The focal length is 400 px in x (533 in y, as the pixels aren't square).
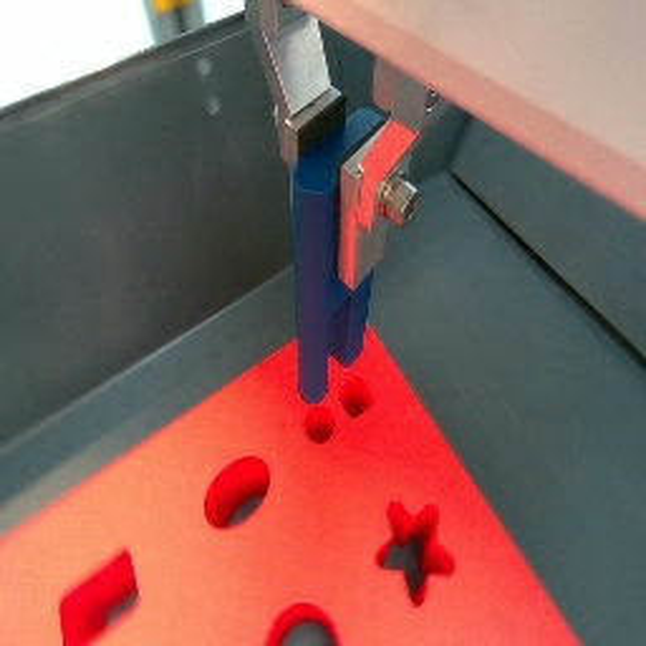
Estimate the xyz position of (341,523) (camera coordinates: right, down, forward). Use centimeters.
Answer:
(1.3, 7.7, 20.2)

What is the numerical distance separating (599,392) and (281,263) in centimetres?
25.6

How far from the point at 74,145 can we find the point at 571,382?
357mm

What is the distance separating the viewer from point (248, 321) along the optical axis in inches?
12.77

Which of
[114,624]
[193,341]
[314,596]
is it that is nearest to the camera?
[314,596]

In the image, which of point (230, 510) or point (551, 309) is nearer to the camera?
point (230, 510)

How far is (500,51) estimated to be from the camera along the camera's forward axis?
64 millimetres

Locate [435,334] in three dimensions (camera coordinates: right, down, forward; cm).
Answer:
(9.5, 0.7, 31.2)

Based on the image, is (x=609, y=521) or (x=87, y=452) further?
(x=87, y=452)

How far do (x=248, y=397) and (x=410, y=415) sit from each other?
0.10 meters

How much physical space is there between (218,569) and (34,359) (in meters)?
0.18

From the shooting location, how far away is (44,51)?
32.0 cm

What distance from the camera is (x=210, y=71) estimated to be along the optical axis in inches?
10.23

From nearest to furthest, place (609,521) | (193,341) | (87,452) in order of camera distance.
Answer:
(609,521) → (87,452) → (193,341)

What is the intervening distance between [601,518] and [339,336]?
0.20 metres

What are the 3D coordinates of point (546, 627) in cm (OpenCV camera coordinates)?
(10.5, 10.4, 17.8)

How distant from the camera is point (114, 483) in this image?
215 mm

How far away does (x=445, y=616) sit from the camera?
18.1cm

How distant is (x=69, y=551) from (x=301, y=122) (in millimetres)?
197

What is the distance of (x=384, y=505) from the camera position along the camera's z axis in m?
0.20

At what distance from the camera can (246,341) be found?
0.32 m

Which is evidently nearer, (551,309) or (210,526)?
(210,526)

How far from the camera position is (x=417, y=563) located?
0.23m
